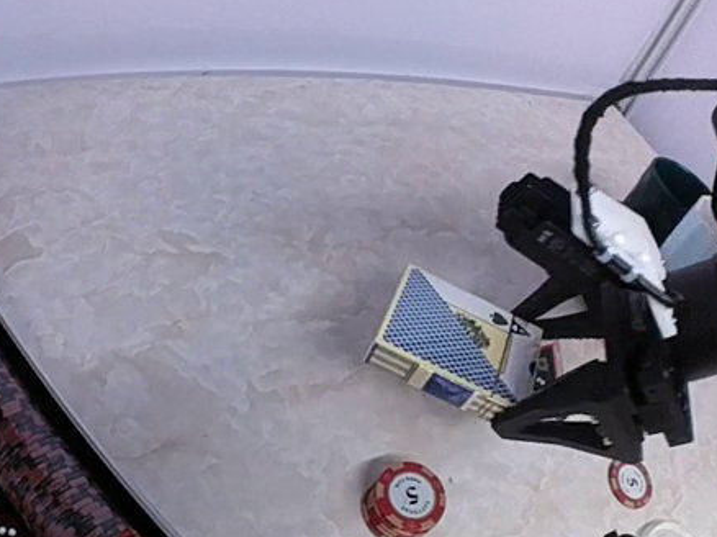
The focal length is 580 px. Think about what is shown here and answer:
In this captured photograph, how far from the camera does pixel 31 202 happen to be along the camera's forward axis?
13.95 inches

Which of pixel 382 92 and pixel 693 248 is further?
pixel 382 92

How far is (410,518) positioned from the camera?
28.0 centimetres

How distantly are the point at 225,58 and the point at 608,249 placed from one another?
1.450 ft

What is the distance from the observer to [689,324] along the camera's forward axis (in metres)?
0.23

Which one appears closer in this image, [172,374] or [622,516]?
[172,374]

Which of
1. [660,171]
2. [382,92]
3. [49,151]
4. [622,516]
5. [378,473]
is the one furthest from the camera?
[382,92]

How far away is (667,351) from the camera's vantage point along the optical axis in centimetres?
23.0

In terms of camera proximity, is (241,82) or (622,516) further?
(241,82)

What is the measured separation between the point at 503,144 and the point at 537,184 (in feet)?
1.23

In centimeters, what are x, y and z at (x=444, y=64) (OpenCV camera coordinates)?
(10.3, -24.5, 66.3)

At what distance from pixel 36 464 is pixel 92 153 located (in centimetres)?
26.3

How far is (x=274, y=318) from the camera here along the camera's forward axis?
0.36m

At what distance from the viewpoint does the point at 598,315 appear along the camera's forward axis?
299 millimetres

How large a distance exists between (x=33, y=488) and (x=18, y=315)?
13.1 cm

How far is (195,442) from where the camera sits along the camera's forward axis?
29.0 centimetres

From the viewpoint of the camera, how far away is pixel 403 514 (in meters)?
0.28

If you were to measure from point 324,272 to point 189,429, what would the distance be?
14.8 centimetres

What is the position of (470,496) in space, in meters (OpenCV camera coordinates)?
(0.066, 0.133, 0.318)

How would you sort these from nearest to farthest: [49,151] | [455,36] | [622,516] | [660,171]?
[622,516] → [49,151] → [660,171] → [455,36]

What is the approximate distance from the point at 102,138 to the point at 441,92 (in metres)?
0.37

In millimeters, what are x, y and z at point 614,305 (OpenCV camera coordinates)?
(117, 16, 247)

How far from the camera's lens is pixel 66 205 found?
0.36m
